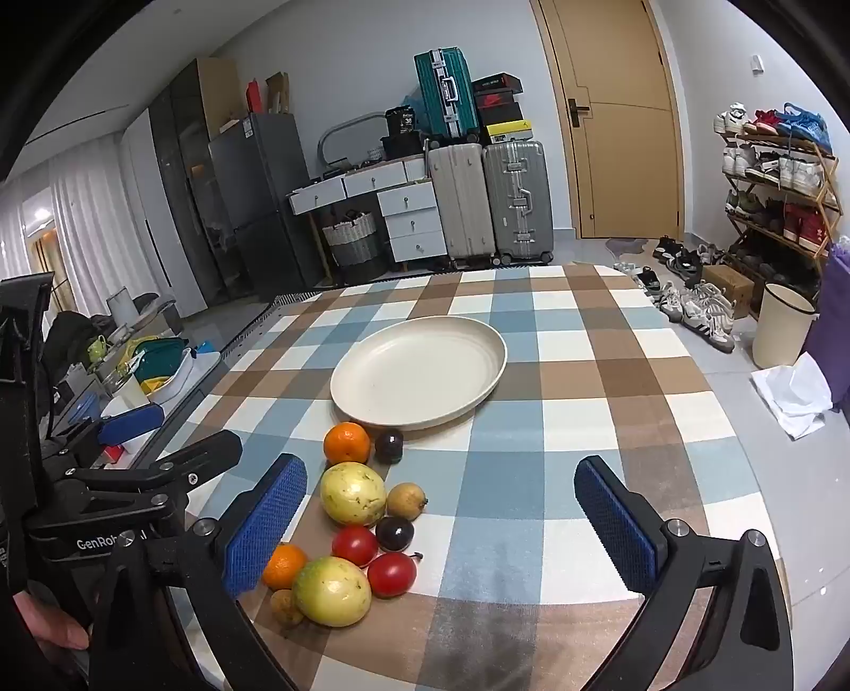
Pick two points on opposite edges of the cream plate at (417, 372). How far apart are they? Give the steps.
Actual span ≈ 19.5 cm
Edge pixels: (331, 395), (507, 351)
Apparent span = √((507 - 331)² + (395 - 351)²) = 181 px
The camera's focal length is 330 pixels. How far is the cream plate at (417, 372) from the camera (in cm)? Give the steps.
Depth = focal length · actual span / apparent span = 330 · 19.5 / 181 = 35.6 cm
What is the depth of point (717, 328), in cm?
91.5
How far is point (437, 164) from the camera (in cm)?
157.4
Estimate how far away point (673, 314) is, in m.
1.086
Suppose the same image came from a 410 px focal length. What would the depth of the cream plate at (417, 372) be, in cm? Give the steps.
Depth = focal length · actual span / apparent span = 410 · 19.5 / 181 = 44.2 cm
